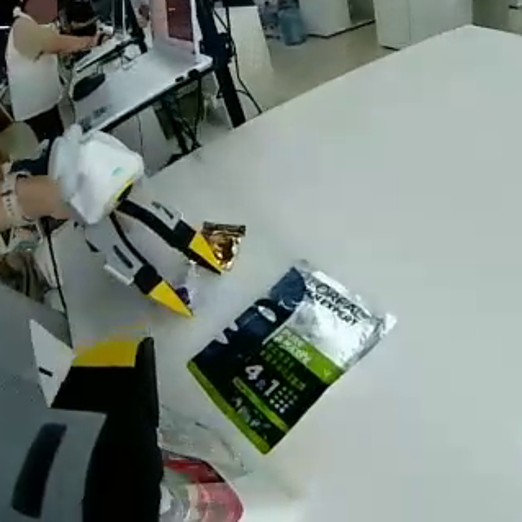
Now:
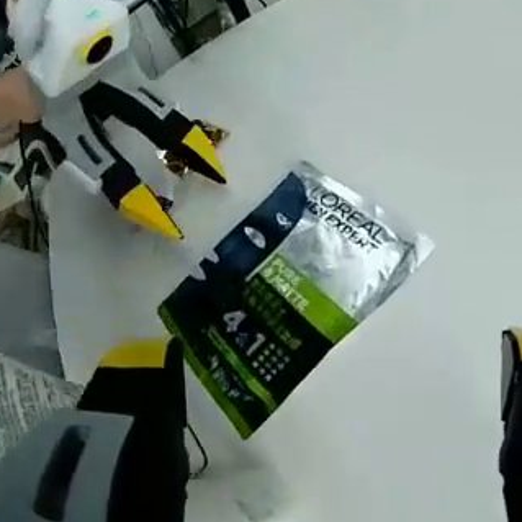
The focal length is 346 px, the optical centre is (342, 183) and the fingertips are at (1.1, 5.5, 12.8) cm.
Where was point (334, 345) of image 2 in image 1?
[328, 386]
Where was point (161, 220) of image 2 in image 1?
[177, 305]
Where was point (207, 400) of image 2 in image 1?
[232, 428]
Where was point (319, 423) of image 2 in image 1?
[321, 440]
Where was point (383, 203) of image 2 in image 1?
[361, 291]
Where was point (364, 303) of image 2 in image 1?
[349, 358]
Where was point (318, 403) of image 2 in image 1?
[319, 427]
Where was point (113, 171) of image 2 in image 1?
[142, 272]
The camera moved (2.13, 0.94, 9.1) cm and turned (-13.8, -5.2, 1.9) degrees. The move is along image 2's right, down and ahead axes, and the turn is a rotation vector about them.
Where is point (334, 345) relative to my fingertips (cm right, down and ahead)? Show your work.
In image 1: (328, 386)
Lens distortion: too large to triangulate
Depth ≈ 17.0 cm
Right of the camera ≈ -0.5 cm
Down from the camera ≈ 8.7 cm
From the fingertips = (right, down, depth) - fingertips = (-0.5, 8.7, 17.0) - (1.1, 5.5, 12.8) = (-1.6, 3.2, 4.2) cm
Between the fingers? no
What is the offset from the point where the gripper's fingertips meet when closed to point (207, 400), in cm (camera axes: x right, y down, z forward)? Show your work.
In image 1: (232, 428)
Lens distortion: too large to triangulate
Depth ≈ 16.3 cm
Right of the camera ≈ -8.0 cm
Down from the camera ≈ 12.8 cm
From the fingertips = (right, down, depth) - fingertips = (-8.0, 12.8, 16.3) - (1.1, 5.5, 12.8) = (-9.1, 7.3, 3.5) cm
Between the fingers? no
